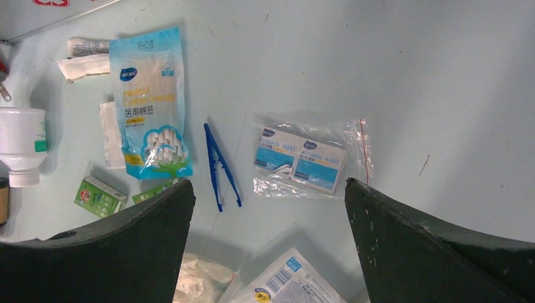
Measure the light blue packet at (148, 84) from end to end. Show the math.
Actual span ≈ 17.7 cm
Endpoints: (143, 34), (158, 177)
Span in the image = √((158 - 143)² + (177 - 34)²) = 144 px
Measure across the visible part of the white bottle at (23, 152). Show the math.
Actual span ≈ 9.8 cm
Endpoints: (23, 108), (23, 186)
Span in the image = 186 - 108 = 78 px
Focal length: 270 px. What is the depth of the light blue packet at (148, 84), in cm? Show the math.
Distance from the camera = focal length · actual span / span in the image = 270 · 17.7 / 144 = 33.2 cm
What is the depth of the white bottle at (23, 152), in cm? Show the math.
Distance from the camera = focal length · actual span / span in the image = 270 · 9.8 / 78 = 33.9 cm
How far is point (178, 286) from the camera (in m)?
0.330
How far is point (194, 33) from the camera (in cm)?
32.6
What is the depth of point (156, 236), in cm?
9.9
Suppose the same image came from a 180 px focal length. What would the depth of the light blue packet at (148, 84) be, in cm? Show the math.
Distance from the camera = focal length · actual span / span in the image = 180 · 17.7 / 144 = 22.1 cm
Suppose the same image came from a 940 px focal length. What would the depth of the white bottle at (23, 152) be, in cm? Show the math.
Distance from the camera = focal length · actual span / span in the image = 940 · 9.8 / 78 = 118.1 cm
